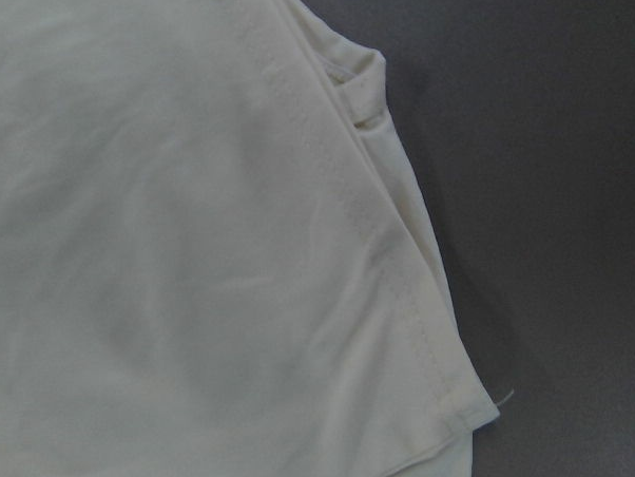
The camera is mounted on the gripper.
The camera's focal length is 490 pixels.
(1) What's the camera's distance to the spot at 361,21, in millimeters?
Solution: About 201 mm
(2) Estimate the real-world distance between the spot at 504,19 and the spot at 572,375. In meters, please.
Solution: About 0.145 m
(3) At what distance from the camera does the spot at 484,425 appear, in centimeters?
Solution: About 20.1 cm
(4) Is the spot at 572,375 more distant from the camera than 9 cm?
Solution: Yep
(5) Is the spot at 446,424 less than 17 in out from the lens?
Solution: Yep
